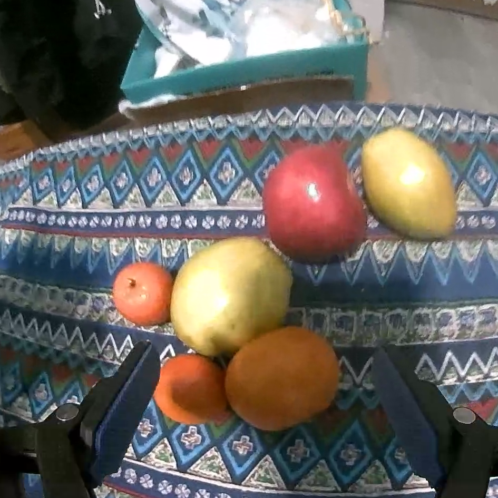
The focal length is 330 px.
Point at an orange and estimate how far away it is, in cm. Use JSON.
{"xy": [282, 378], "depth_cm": 15.2}
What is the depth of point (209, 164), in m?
0.26
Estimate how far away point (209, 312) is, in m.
0.17
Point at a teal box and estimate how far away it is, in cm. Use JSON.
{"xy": [344, 59], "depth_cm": 35.1}
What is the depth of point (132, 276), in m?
0.20
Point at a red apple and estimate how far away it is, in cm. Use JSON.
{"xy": [314, 211], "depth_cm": 17.7}
